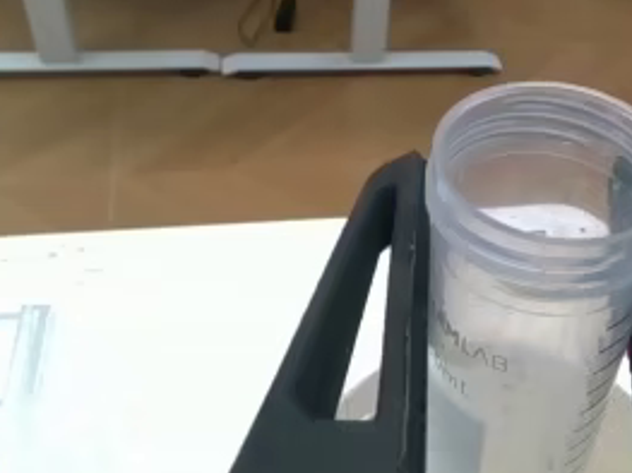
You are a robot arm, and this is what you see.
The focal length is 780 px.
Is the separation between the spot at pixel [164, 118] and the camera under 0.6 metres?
No

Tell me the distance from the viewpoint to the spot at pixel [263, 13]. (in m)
About 1.8 metres

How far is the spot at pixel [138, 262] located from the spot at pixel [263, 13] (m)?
About 1.6 metres

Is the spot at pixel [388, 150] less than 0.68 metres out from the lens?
No

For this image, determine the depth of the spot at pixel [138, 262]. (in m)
About 0.3 metres

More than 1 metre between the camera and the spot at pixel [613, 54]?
Yes

